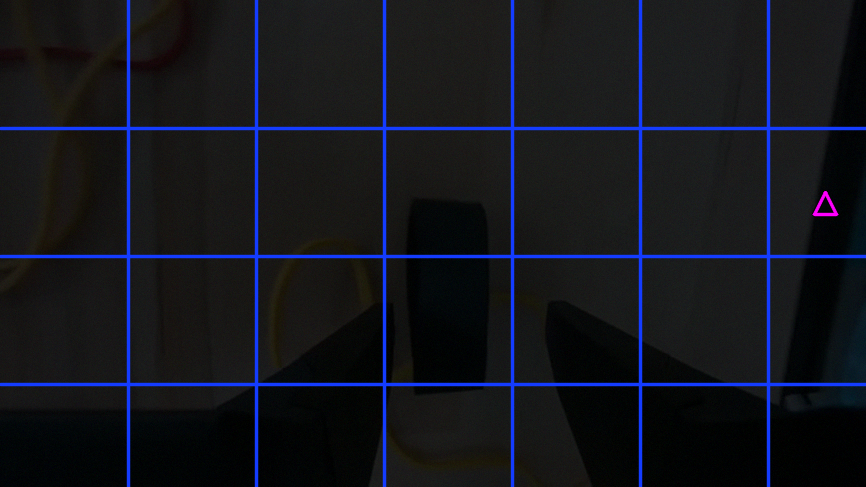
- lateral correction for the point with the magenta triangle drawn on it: right
